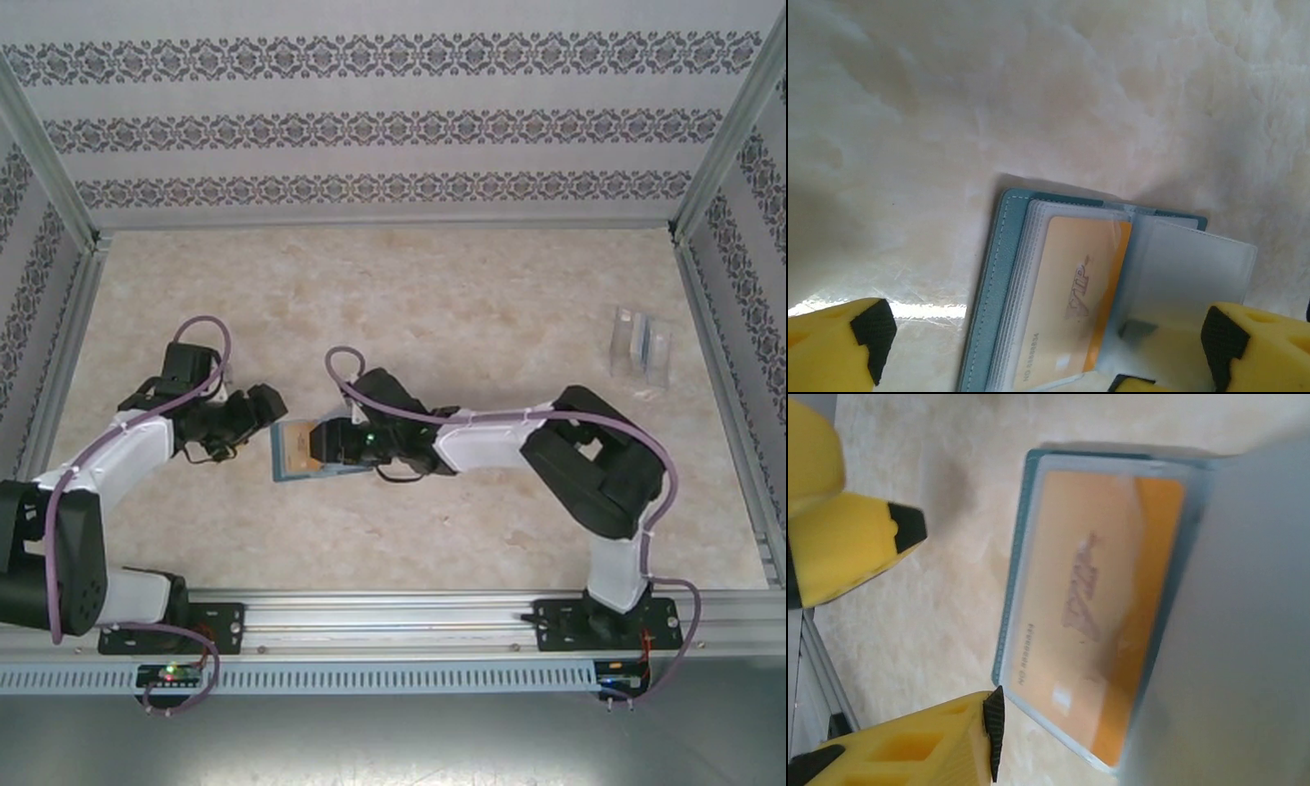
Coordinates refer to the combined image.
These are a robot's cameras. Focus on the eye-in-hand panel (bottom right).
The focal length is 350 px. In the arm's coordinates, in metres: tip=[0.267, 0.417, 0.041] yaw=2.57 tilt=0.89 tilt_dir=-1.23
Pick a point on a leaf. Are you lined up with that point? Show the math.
Leaf: pixel (1163, 755)
Where the gripper would land if it went straight down: (1112, 695)
Gap right in the image ≈ 0.022 m
Gap up in the image ≈ -0.008 m
Image right, in the arm's axes = (cos(yaw), sin(yaw)) = (cos(2.57), sin(2.57)) = (-0.841, 0.541)
Image up, in the arm's axes = (-sin(yaw), cos(yaw)) = (-0.541, -0.841)
Move = gap right × image right + gap up × image up = 0.022 × (-0.841, 0.541) + (-0.008) × (-0.541, -0.841) = (-0.014, 0.019) m
Target = tip + move = (0.267, 0.417) + (-0.014, 0.019) = (0.253, 0.436) m
Length of the move = √((-0.014)² + 0.019²) = 0.024 m
Lined up (within 0.02 m)? 0.024 ≥ 0.02, so no
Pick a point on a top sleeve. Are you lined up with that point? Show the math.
Top sleeve: pixel (1091, 607)
Where the gripper would land if it went straight down: (1112, 695)
Gap right in the image ≈ -0.007 m
Gap up in the image ≈ 0.026 m
Image right, in the arm's axes = (cos(yaw), sin(yaw)) = (cos(2.57), sin(2.57)) = (-0.841, 0.541)
Image up, in the arm's axes = (-sin(yaw), cos(yaw)) = (-0.541, -0.841)
Move = gap right × image right + gap up × image up = -0.007 × (-0.841, 0.541) + 0.026 × (-0.541, -0.841) = (-0.008, -0.026) m
Target = tip + move = (0.267, 0.417) + (-0.008, -0.026) = (0.259, 0.391) m
Length of the move = √((-0.008)² + (-0.026)²) = 0.027 m
Lined up (within 0.02 m)? 0.027 ≥ 0.02, so no
